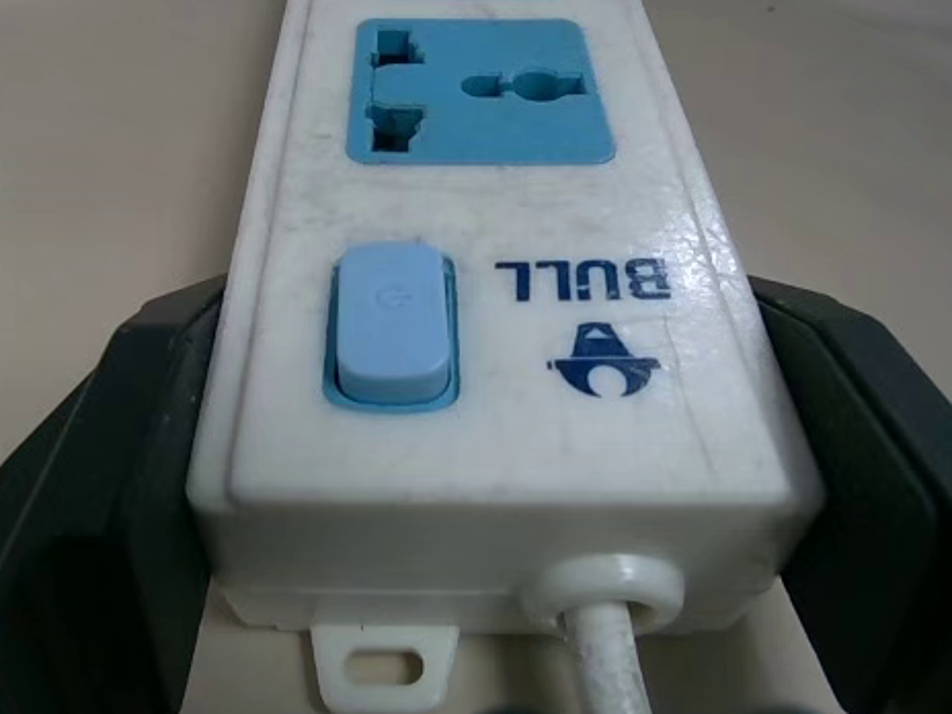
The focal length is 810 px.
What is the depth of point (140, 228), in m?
0.14
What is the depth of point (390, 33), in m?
0.12
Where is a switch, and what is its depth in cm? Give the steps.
Location: (392, 347)
Edge pixels: (337, 324), (450, 324)
Apparent size = 450 - 337 = 113 px
True size ≈ 1.1 cm
Depth = focal length × true size / apparent size = 810 × 1.1 / 113 = 7.9 cm
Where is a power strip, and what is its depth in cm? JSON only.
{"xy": [499, 413], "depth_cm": 7.4}
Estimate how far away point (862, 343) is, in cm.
7.1
